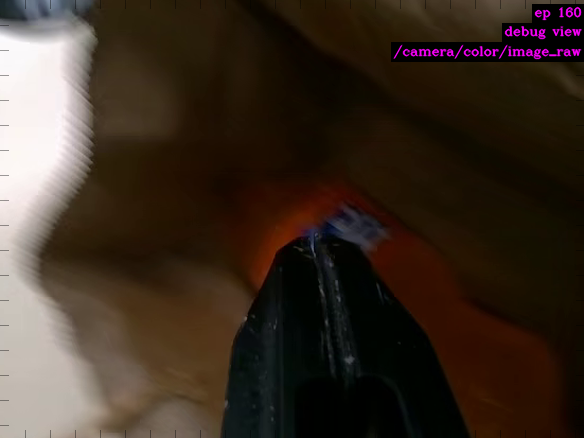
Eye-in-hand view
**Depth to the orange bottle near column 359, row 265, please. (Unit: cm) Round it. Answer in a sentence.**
The camera is 8 cm from the orange bottle near column 359, row 265.

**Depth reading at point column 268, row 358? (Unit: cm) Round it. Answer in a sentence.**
It's 6 cm away.

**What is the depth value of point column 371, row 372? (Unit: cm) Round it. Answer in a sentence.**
The depth is 6 cm.

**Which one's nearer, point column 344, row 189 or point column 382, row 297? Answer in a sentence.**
Point column 382, row 297 is nearer the lens.

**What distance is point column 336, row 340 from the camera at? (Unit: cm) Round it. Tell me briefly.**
Close to 6 cm.

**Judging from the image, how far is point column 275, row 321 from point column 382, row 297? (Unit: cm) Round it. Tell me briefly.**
Best guess: 2 cm.

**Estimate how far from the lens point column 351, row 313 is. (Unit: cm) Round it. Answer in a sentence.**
Its depth is about 7 cm.

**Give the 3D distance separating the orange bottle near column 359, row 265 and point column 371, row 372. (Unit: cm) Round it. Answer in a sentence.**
It's about 2 cm.

